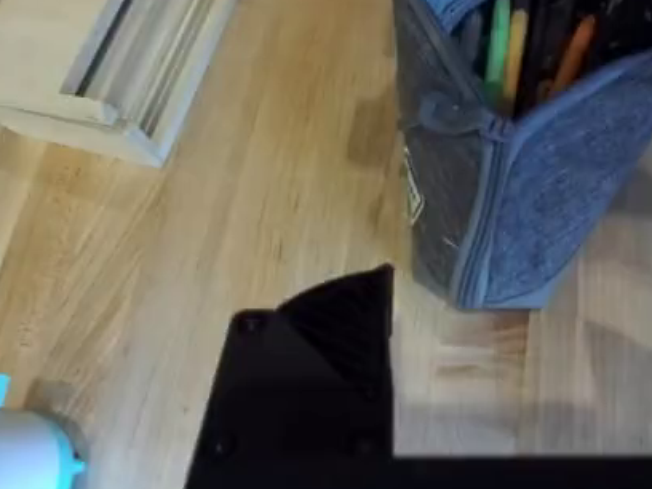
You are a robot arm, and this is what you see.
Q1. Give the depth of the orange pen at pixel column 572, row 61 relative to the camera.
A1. 12.8 inches.

